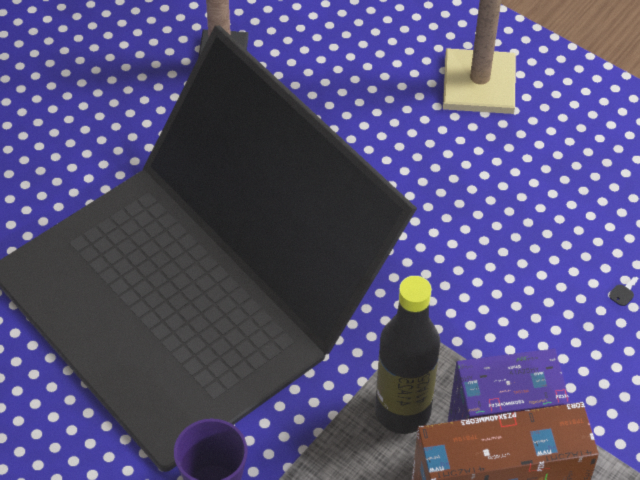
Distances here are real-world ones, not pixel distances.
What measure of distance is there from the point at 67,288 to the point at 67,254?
4.6 cm

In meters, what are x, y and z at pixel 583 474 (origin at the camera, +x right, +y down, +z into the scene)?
(0.244, 0.217, 1.553)

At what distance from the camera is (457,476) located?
1510 millimetres

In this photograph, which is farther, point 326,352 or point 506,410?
point 326,352

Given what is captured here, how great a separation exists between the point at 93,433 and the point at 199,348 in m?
0.15

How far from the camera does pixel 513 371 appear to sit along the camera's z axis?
1.61m

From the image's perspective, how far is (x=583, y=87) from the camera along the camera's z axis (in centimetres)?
204.1

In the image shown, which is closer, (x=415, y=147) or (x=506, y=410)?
(x=506, y=410)

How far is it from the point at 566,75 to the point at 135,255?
580mm

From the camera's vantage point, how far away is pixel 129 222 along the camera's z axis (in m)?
1.90

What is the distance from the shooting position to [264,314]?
6.011 ft

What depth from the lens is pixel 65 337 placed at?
1.81 m

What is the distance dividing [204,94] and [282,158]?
0.13m

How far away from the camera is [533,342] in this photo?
183.0 centimetres

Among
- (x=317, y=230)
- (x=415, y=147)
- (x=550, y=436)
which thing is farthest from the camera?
(x=415, y=147)

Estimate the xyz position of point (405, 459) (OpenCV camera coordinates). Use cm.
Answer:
(8.9, 22.8, 174.5)

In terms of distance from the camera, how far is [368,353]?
1.82m

